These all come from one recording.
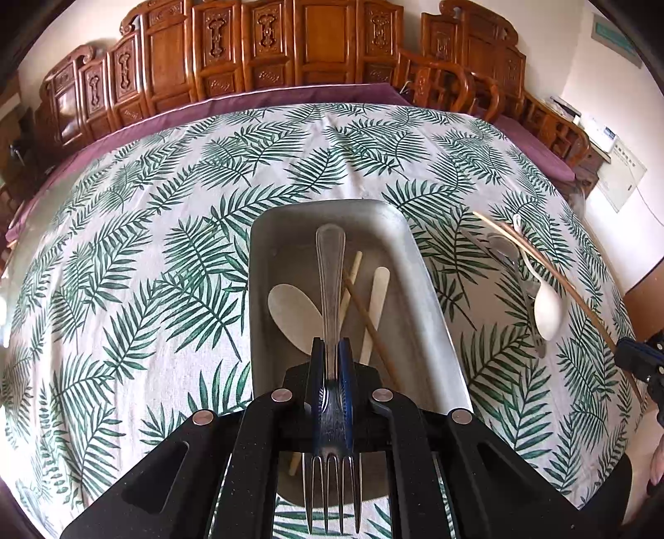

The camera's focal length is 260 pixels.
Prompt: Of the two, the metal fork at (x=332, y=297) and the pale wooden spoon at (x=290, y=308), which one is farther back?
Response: pale wooden spoon

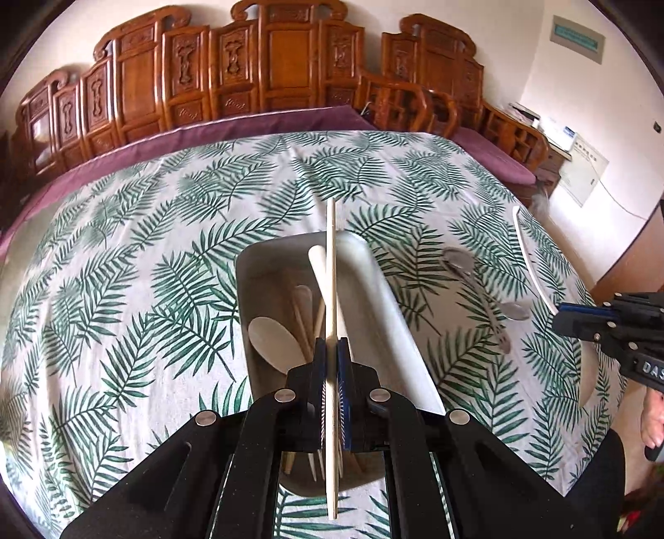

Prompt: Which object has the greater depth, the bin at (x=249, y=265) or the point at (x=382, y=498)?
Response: bin at (x=249, y=265)

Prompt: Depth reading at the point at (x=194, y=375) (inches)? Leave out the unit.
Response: 8

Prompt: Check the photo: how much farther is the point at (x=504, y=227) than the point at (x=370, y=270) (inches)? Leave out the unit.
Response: 6

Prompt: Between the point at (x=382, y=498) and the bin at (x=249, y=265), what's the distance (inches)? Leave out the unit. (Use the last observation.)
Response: 9

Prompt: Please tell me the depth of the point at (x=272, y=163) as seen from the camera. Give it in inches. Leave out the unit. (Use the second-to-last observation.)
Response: 13

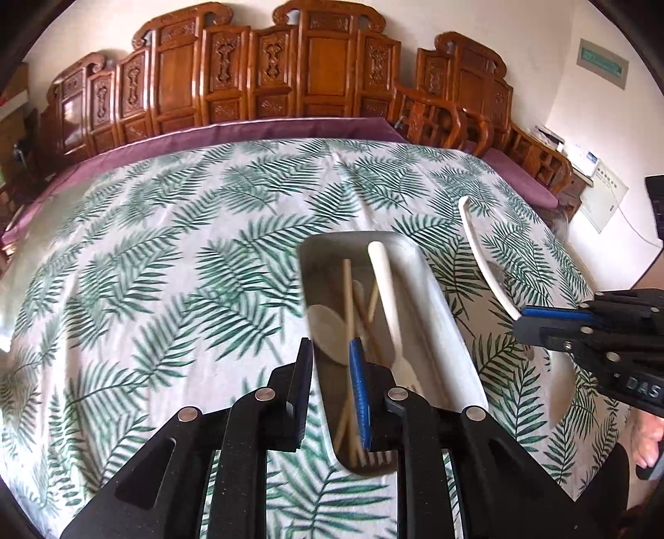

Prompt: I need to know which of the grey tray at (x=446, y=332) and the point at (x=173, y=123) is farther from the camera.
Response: point at (x=173, y=123)

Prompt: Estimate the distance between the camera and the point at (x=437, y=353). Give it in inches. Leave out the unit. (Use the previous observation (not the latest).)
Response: 9

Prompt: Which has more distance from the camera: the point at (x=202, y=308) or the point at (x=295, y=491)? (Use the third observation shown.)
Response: point at (x=202, y=308)

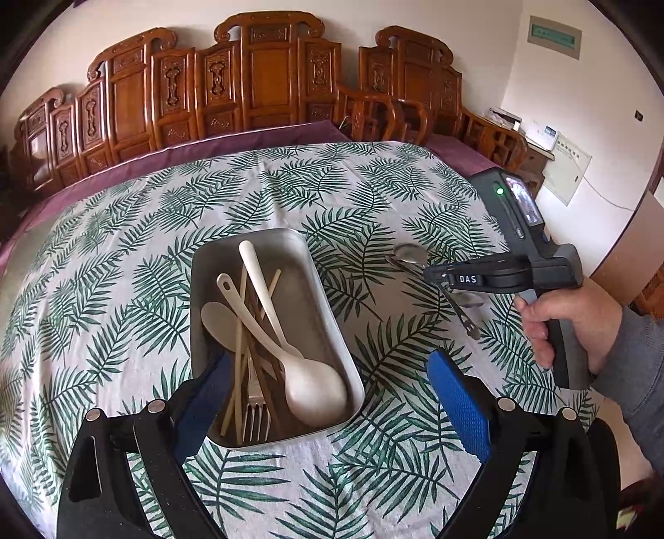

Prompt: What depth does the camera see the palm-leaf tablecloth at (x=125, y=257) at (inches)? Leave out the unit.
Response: 12

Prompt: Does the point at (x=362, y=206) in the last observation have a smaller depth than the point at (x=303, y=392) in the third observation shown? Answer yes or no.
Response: No.

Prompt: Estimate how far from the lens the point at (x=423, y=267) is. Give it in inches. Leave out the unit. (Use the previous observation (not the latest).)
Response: 9

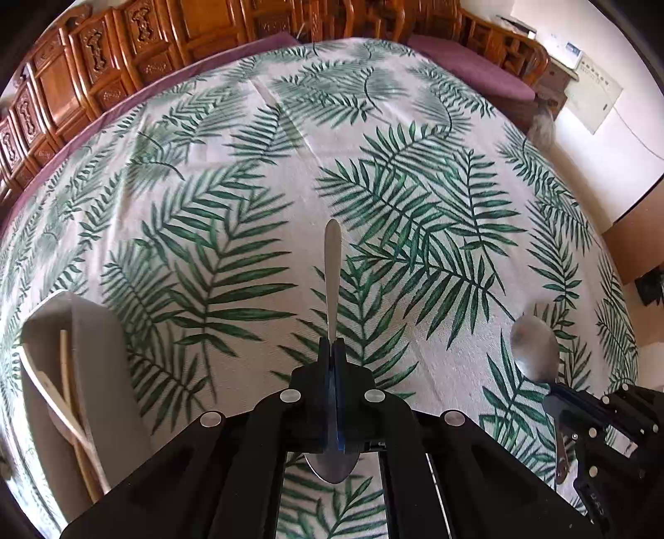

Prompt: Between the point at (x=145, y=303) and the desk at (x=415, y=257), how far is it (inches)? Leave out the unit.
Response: 8

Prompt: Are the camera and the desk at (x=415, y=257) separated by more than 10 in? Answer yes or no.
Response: No.

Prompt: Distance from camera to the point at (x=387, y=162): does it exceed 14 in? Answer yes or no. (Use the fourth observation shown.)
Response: Yes.

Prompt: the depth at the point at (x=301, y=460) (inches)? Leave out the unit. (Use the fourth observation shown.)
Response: 7

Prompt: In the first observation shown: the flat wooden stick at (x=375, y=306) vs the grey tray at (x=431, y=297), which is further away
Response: flat wooden stick

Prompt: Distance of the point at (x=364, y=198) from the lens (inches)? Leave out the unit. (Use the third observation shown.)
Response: 15

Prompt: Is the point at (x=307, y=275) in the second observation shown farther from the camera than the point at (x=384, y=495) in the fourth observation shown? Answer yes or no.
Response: Yes.

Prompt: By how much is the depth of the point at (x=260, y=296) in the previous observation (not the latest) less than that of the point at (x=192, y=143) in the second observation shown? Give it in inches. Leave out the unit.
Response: 19

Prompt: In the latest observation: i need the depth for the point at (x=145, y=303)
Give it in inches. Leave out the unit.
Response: 6

